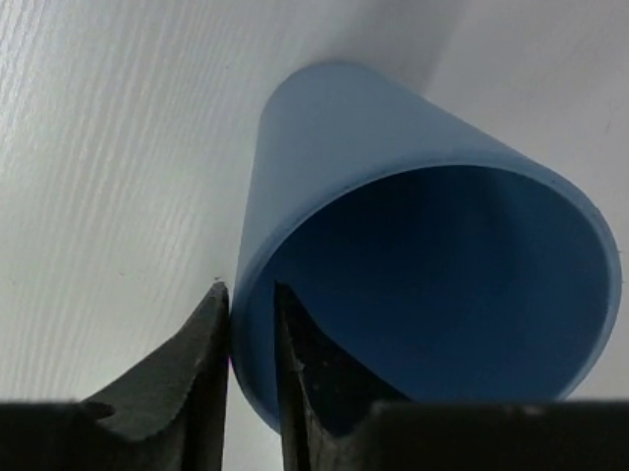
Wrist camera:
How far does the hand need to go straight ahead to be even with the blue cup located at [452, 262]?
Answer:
2.8cm
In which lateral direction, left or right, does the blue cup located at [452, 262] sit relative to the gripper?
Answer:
right
